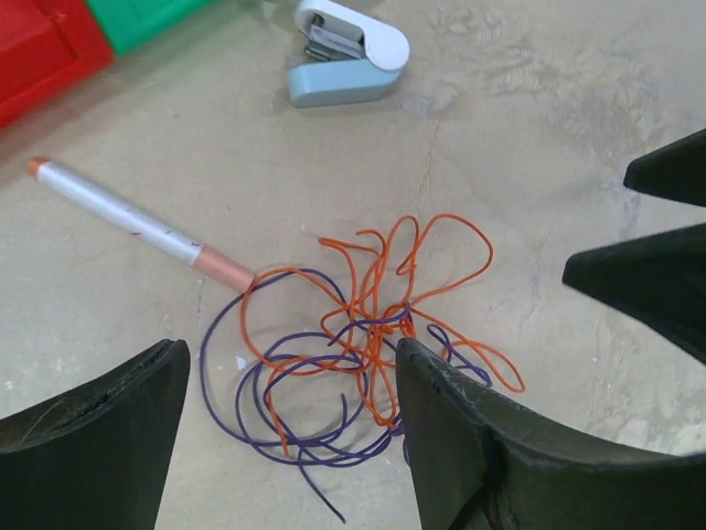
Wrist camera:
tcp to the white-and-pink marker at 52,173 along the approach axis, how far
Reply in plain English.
Measured along the approach axis, the fingertips are short of the white-and-pink marker at 52,173 by 10.9 centimeters.

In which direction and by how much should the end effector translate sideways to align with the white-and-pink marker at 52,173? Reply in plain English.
The lateral shift required before the jaws line up with the white-and-pink marker at 52,173 is 12.1 centimeters left.

